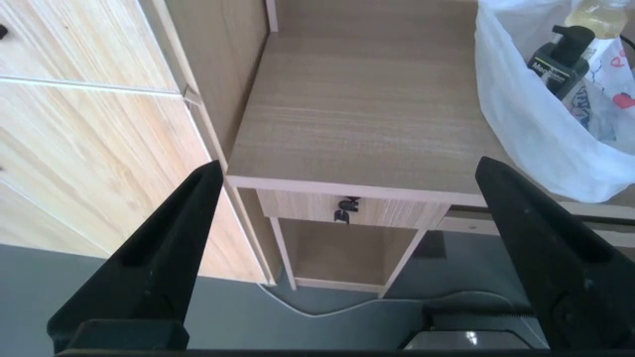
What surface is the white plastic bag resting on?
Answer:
A light wood-look desk or shelf
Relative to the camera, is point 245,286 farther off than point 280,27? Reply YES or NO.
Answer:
YES
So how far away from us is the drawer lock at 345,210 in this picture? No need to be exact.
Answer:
I'd say 49 cm.
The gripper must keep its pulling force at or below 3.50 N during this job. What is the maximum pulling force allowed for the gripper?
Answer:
3.50 N
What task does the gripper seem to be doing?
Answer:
The open gripper seems to be approaching the small drawer with the key in it, perhaps to open it.
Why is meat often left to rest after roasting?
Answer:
Resting helps the meat hold on to its juices when it is cut.
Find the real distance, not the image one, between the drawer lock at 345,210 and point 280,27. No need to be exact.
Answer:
Roughly 38 cm in a straight line.
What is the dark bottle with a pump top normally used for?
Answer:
Dispensing liquid, such as soap or lotion
